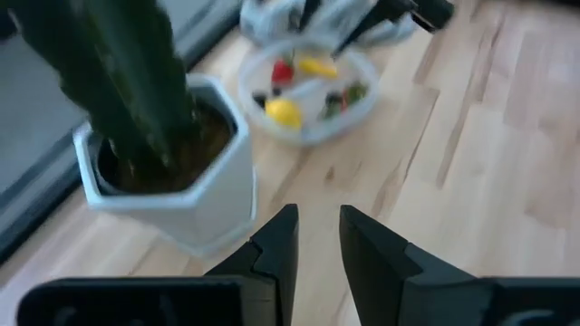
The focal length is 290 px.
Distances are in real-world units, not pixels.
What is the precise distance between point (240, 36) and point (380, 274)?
1.812 feet

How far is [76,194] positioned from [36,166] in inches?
3.31

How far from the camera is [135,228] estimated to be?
1.182 ft

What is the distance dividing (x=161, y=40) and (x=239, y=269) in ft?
0.513

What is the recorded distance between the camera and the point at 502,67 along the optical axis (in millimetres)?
489

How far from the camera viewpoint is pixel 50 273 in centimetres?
33.5

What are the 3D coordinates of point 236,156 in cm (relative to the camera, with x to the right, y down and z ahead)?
(-5.0, -0.9, 26.2)

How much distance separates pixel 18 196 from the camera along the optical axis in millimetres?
381

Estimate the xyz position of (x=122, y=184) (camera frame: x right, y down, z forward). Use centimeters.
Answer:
(-14.6, 1.6, 25.0)

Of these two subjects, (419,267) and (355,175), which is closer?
(419,267)

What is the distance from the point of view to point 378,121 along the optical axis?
1.435 ft

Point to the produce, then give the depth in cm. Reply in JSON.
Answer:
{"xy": [283, 112], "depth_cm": 39.0}

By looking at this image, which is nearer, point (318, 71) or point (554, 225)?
point (554, 225)

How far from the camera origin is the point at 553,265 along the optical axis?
0.333m

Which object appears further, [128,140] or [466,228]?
[466,228]

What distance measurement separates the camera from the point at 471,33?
53.3cm

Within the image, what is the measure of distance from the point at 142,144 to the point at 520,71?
0.577m

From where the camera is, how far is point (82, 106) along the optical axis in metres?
0.171
